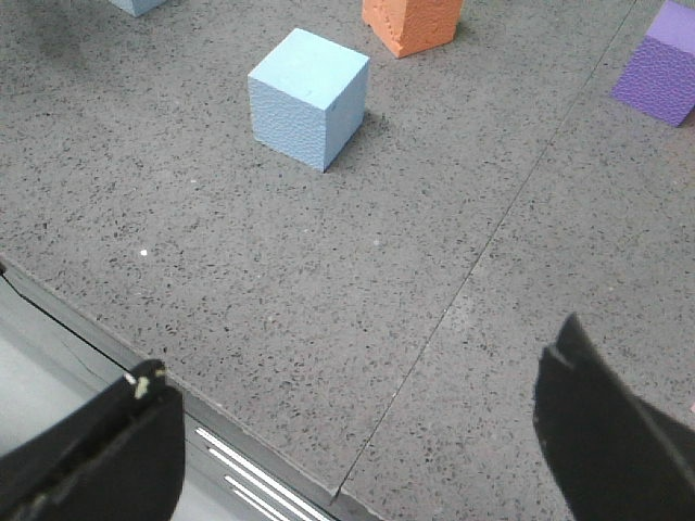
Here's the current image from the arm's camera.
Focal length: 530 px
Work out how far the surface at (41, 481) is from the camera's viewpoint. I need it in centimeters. 7.1 cm.
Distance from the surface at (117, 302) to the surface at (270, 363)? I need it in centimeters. 9.9 cm.
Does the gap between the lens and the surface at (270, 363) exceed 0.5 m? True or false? False.
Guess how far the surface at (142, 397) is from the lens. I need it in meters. 0.098 m.
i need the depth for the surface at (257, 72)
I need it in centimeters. 34.7 cm.
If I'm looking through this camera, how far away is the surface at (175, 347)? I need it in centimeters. 30.4 cm.
